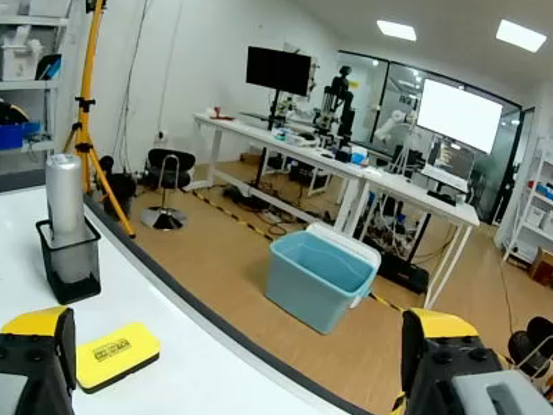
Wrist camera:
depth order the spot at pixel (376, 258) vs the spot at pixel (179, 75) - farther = The spot at pixel (179, 75)
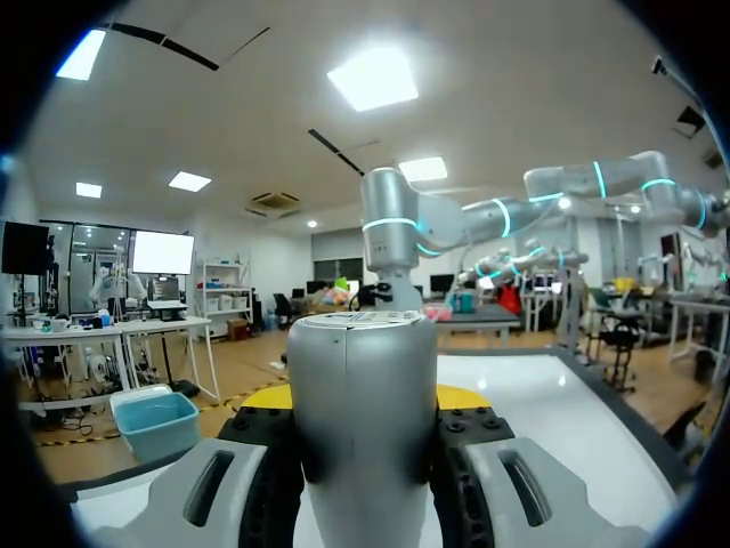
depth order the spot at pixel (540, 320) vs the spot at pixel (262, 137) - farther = The spot at pixel (540, 320)
